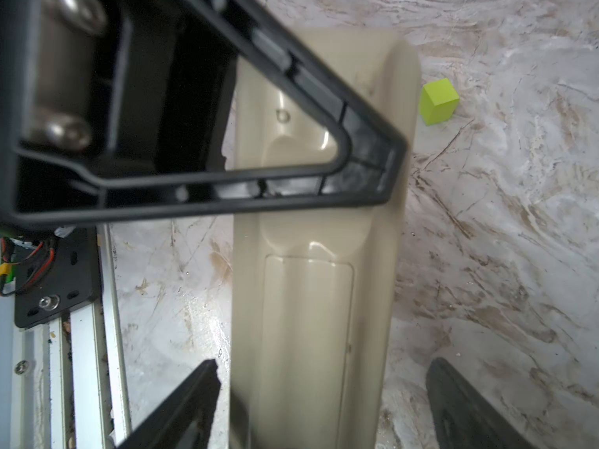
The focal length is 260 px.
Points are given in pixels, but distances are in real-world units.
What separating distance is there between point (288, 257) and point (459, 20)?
0.45m

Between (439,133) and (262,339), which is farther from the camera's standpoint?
(439,133)

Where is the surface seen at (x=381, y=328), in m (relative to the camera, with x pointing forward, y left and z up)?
(0.074, -0.024, -0.028)

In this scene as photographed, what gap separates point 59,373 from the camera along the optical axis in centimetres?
25.1

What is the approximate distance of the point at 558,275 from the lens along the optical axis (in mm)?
219

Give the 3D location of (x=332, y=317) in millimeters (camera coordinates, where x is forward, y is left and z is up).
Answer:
(69, -9, -23)

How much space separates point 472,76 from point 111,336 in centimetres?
47.0

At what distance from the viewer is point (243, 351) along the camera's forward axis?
0.271ft

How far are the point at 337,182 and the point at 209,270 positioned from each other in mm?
231

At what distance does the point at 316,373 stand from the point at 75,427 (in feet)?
0.90

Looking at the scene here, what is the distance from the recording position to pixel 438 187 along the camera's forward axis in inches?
10.38

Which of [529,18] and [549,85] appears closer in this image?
[549,85]

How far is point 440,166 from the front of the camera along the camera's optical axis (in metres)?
0.27

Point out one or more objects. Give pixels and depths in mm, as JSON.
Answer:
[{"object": "green cube", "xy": [439, 102], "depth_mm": 266}, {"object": "remote control", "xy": [312, 315], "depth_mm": 71}]

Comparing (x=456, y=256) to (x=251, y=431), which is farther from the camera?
(x=456, y=256)

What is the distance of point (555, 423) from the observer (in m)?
0.18

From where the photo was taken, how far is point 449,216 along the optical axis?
0.25 metres

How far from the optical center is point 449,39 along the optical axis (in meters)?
0.34
